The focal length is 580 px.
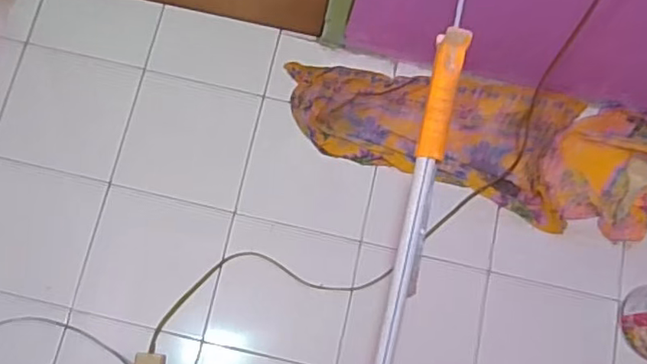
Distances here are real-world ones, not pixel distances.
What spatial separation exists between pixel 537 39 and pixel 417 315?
0.656 metres

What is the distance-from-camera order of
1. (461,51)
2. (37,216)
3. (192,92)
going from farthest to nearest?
(192,92) → (37,216) → (461,51)

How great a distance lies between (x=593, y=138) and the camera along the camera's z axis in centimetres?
144.6

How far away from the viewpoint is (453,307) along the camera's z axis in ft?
4.232

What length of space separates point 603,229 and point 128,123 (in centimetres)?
110.9

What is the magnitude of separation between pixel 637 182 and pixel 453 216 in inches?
16.51

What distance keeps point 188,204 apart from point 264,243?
19.4 centimetres

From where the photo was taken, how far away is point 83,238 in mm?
1242

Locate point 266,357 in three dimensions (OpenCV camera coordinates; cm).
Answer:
(-12.3, 37.8, 122.2)

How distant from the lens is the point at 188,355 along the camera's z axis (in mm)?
1191

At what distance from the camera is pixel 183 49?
4.611 ft

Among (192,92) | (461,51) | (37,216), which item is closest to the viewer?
(461,51)

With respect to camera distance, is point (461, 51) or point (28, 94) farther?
point (28, 94)

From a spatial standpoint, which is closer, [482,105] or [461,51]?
[461,51]

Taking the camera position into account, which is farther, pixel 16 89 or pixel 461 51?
pixel 16 89

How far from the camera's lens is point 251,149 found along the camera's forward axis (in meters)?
1.348

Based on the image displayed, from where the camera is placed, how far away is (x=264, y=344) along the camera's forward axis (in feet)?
4.034

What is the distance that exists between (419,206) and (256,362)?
2.430 ft

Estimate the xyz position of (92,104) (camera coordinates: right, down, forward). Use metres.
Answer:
(-0.544, -0.182, 1.342)

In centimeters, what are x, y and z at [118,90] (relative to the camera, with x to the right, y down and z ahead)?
(-48.2, -21.4, 135.3)

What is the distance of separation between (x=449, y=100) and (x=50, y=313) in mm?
969

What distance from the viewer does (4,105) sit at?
1.314 meters

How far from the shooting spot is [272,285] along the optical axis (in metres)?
1.259
